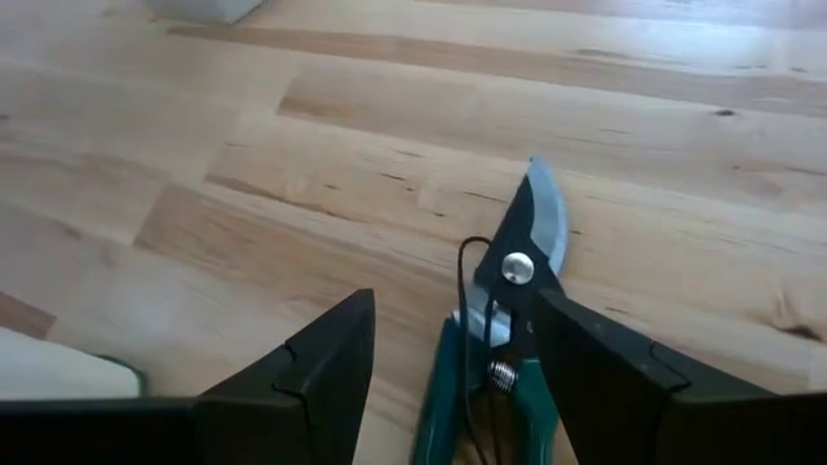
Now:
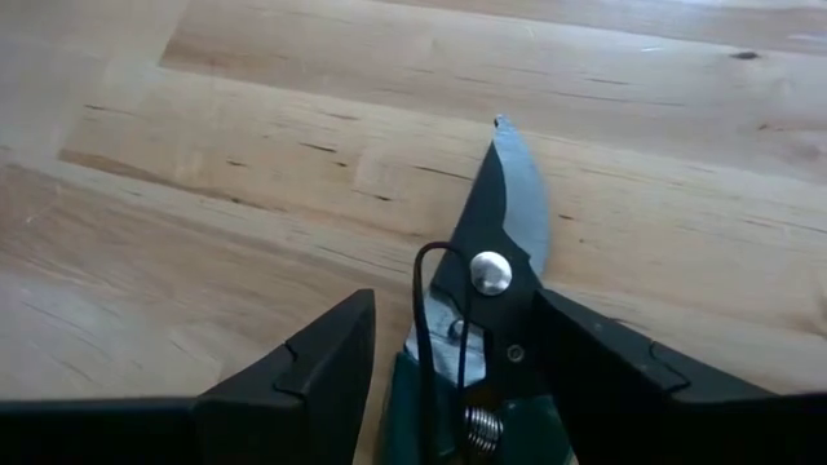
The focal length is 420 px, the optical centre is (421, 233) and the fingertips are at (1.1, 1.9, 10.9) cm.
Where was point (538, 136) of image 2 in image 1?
[559, 171]
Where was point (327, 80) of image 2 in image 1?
[400, 127]
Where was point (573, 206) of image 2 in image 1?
[582, 224]
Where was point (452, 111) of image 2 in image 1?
[495, 152]
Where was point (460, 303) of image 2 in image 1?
[494, 289]
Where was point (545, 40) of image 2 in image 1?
[567, 99]
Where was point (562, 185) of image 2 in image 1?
[576, 208]
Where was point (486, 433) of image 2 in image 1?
[505, 378]
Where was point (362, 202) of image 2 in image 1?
[424, 217]
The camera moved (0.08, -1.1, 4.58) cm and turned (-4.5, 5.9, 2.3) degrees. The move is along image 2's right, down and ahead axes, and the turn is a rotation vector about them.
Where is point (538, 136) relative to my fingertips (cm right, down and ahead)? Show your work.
Match in image 1: (559, 171)
Lens distortion: small
Corrected for the turn = (559, 171) rotated by (4.5, -5.9, -2.3) degrees = (511, 134)
Parallax in x = 511 - 538 = -27 px
Pixels from centre = 511 - 421 = 90 px
Depth = (focal length * move right - pixels from centre * move ahead) / parallax = (420 * 0.08 - 90 * 4.58) / (-27) = (33.6 - 412.2) / (-27) = -378.6 / (-27) = 14.0 cm
Right of the camera = (x - centre x) * depth / focal length = (538 - 421) * 14.0 / 420 = 3.9 cm
Down from the camera = (y - centre y) * depth / focal length = (136 - 233) * 14.0 / 420 = -3.2 cm
Offset = (right, down, depth) - fingertips = (3.9, -3.2, 14.0) - (1.1, 1.9, 10.9) = (2.8, -5.1, 3.1) cm
Between the fingers? no
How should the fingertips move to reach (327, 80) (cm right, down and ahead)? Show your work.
Match in image 1: (400, 127)
Lens distortion: small
Corrected for the turn = (400, 127) rotated by (4.5, -5.9, -2.3) degrees = (350, 92)
Parallax in x = 350 - 327 = 23 px
Pixels from centre = 350 - 421 = -71 px
Depth = (focal length * move right - pixels from centre * move ahead) / parallax = (420 * 0.08 - (-71) * 4.58) / 23 = (33.6 - (-325.18)) / 23 = 358.78 / 23 = 15.6 cm
Right of the camera = (x - centre x) * depth / focal length = (327 - 421) * 15.6 / 420 = -3.5 cm
Down from the camera = (y - centre y) * depth / focal length = (80 - 233) * 15.6 / 420 = -5.7 cm
Offset = (right, down, depth) - fingertips = (-3.5, -5.7, 15.6) - (1.1, 1.9, 10.9) = (-4.6, -7.6, 4.7) cm
Between the fingers? no
